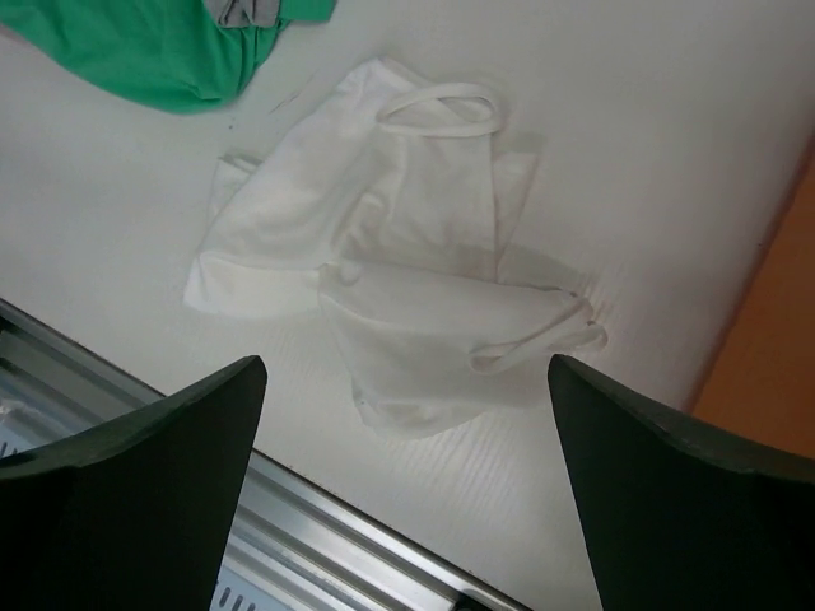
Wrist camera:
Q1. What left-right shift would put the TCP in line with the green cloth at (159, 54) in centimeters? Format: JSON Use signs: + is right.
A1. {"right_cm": -16.6}

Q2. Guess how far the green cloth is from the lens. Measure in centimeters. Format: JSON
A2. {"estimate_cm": 33.0}

